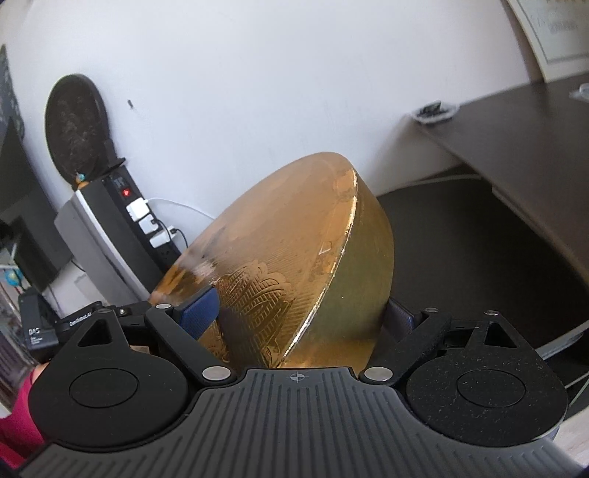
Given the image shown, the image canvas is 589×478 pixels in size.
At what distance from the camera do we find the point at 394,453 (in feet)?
0.110

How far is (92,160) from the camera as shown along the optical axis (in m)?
0.606

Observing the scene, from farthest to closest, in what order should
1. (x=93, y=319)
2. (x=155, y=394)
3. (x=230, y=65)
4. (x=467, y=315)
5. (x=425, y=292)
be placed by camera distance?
(x=230, y=65), (x=425, y=292), (x=467, y=315), (x=93, y=319), (x=155, y=394)

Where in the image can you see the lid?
(295, 250)

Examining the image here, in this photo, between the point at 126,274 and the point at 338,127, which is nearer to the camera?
the point at 338,127

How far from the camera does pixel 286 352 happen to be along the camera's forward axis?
0.088 meters

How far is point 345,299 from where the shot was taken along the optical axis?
0.102 m

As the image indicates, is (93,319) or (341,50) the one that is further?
(341,50)

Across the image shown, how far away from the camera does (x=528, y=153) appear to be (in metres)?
0.187

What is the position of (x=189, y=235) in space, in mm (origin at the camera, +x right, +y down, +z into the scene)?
(-334, 4, 771)

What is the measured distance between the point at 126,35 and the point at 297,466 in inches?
34.02

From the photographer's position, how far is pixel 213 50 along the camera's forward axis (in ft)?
1.629

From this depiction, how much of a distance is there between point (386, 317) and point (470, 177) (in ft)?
1.580

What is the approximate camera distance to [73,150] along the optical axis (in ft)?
1.984

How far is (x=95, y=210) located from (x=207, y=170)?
0.326m

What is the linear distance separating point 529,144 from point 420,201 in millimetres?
292

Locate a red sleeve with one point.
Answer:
[22, 423]

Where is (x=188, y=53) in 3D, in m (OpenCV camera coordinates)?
(-0.265, -0.426, 0.505)

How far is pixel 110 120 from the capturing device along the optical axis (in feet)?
2.036
